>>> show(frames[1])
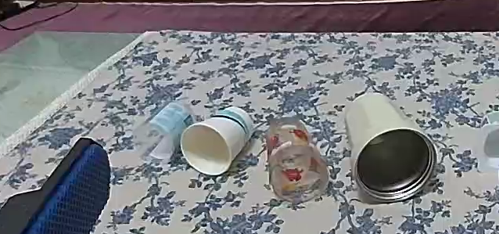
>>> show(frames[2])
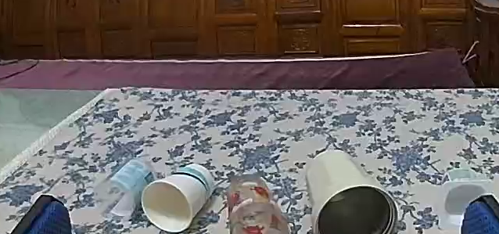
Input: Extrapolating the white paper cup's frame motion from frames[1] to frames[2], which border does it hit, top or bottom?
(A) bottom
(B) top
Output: A
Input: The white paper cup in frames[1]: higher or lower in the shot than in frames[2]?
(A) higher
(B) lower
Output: A
